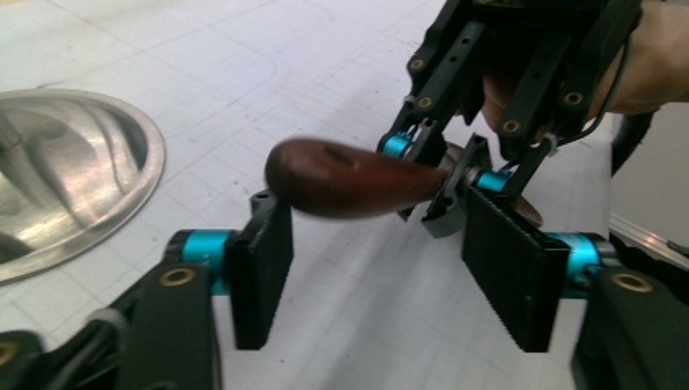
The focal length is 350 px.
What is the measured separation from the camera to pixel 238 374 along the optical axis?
14.7 centimetres

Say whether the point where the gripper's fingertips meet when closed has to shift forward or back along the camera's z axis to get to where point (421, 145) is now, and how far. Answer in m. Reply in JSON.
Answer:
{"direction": "forward", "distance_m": 0.035}

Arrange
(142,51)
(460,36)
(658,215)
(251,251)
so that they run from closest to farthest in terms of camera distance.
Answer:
(251,251) < (460,36) < (142,51) < (658,215)

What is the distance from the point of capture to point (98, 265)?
16.7 centimetres

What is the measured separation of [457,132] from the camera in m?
0.29

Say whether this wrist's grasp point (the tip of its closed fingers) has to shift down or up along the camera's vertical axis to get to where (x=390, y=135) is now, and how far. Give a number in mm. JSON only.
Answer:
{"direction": "up", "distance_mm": 34}

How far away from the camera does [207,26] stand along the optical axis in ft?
1.09

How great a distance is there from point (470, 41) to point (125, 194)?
192 mm

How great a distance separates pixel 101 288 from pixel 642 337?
0.627 feet

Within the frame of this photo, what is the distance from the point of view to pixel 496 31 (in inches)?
6.24

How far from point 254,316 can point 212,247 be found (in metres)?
0.02

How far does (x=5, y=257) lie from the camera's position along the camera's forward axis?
160 mm

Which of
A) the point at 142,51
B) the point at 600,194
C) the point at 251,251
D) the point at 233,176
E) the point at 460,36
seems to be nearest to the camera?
the point at 251,251

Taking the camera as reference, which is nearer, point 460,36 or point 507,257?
point 507,257

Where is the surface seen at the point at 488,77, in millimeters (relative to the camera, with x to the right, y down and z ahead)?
(73, -60, 178)

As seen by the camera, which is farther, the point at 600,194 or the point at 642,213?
the point at 642,213

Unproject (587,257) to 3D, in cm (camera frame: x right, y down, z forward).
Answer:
(5.3, 1.4, 7.6)

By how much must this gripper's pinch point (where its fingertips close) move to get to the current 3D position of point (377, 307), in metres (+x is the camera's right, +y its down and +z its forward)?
(0.007, 0.049, 0.063)

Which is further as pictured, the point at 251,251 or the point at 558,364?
the point at 558,364

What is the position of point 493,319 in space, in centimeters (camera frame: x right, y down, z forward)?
(7.7, 6.5, 18.2)

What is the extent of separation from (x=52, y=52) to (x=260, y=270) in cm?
30.9

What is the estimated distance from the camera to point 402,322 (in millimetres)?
173

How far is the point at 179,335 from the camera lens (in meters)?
0.05

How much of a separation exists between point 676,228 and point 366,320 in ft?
4.93

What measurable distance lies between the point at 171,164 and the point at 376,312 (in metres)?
0.15

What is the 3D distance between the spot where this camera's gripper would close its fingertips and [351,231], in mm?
92

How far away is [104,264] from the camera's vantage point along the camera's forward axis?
168mm
